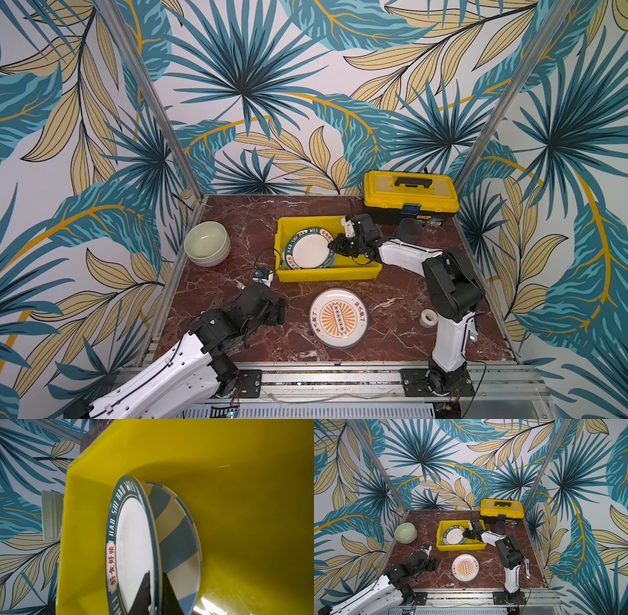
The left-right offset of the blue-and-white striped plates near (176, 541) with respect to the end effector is 1 in right.
